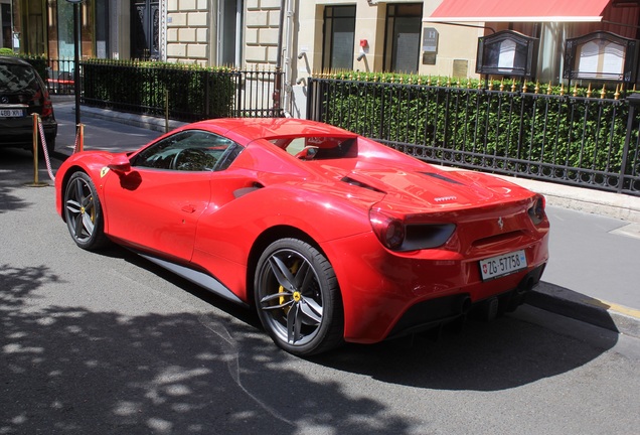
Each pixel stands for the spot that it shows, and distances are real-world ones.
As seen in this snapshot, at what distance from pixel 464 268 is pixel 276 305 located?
1.27m

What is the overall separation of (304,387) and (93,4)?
2673 centimetres

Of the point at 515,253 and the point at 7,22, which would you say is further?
the point at 7,22

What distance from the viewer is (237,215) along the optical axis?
483 cm

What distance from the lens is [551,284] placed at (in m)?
5.90

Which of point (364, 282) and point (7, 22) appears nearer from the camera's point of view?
point (364, 282)

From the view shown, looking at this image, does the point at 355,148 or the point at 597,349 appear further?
the point at 355,148

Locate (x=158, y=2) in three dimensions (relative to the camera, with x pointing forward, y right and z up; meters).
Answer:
(24.31, -5.57, 7.41)

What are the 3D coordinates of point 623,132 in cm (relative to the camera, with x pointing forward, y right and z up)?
(920, 396, 111)

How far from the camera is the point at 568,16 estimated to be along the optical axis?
11141 mm

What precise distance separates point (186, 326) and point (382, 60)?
13.0m

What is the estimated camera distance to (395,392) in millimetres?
4133

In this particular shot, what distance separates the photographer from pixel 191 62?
73.3 feet

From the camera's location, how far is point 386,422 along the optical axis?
12.3 feet

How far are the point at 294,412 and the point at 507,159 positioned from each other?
7.44 m

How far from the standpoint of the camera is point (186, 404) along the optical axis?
12.6 ft

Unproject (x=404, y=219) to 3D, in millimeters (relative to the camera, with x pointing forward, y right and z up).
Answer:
(4031, 481, -9)

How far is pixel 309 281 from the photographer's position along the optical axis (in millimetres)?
4395

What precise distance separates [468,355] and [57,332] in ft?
9.07

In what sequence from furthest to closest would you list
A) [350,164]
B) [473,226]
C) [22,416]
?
[350,164] → [473,226] → [22,416]

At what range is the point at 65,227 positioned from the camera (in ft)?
25.1

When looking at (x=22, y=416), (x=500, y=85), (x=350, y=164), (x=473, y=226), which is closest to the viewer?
(x=22, y=416)

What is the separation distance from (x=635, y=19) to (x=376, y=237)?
10706 mm
